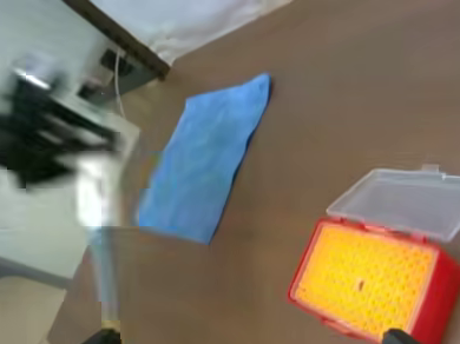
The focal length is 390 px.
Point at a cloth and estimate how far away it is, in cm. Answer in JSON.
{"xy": [207, 154], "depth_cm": 69.6}
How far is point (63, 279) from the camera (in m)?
1.223
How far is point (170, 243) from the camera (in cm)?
67.4
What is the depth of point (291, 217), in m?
0.482
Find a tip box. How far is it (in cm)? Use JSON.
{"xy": [376, 277], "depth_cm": 30.3}
